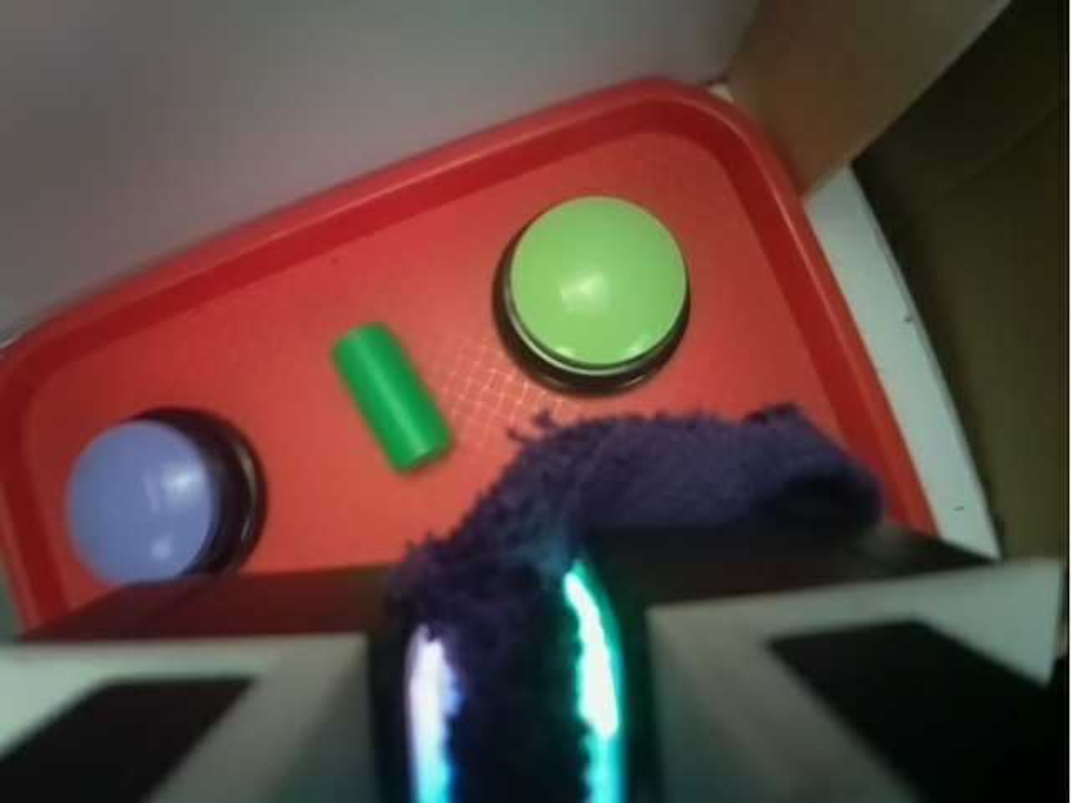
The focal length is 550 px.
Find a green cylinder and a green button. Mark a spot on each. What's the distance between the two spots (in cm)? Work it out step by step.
Green cylinder: at (392, 397), depth ≈ 23.9 cm
Green button: at (596, 268), depth ≈ 23.3 cm
Difference in the image plane ≈ 10.3 cm
Depth difference = 23.9 - 23.3 = 0.6 cm
Distance = √(difference in the image plane² + depth difference²) = √(10.3² + 0.6²) = 10.3 cm
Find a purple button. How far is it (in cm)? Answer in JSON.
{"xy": [143, 492], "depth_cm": 23.3}
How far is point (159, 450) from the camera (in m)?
0.237
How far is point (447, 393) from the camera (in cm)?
26.0
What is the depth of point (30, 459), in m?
0.268
